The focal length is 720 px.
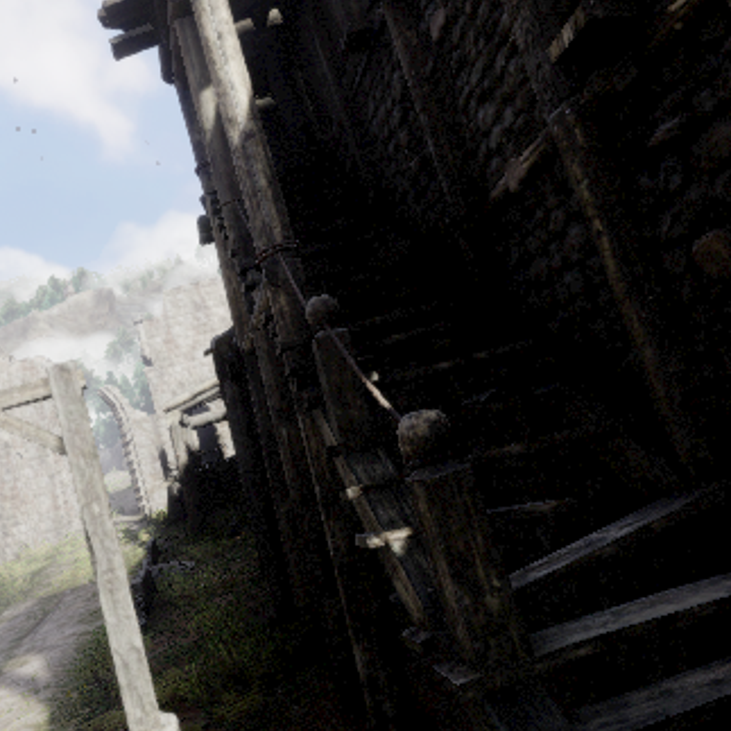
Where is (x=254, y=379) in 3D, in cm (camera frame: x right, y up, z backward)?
(-188, -19, -1178)

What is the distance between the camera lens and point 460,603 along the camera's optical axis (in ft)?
12.7

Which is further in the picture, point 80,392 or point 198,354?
point 198,354

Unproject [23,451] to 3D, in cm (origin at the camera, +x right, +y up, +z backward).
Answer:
(-1706, -421, -3459)

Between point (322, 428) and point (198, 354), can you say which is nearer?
point (322, 428)

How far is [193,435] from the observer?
106 ft

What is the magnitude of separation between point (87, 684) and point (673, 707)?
484 inches

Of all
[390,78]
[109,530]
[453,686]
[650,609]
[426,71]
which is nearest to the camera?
[453,686]

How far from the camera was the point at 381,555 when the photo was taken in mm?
5171

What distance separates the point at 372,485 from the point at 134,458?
3313 cm

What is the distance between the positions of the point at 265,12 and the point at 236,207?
4.77 m

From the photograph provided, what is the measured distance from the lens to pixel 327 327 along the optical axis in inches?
232

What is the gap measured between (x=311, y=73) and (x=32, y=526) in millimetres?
29851

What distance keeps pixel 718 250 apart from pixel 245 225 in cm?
661

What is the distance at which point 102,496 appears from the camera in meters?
7.01

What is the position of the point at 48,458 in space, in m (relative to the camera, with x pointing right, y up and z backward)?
(-16.00, -4.59, -35.13)

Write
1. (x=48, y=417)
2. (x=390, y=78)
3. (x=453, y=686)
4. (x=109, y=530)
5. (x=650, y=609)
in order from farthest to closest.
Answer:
(x=48, y=417) > (x=390, y=78) > (x=109, y=530) > (x=650, y=609) > (x=453, y=686)

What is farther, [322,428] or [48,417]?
[48,417]

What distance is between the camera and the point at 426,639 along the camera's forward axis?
4373mm

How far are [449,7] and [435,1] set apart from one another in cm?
31

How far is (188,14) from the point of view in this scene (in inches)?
397

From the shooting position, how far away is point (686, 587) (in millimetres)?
4437

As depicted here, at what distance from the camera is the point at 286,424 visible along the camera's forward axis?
9484mm
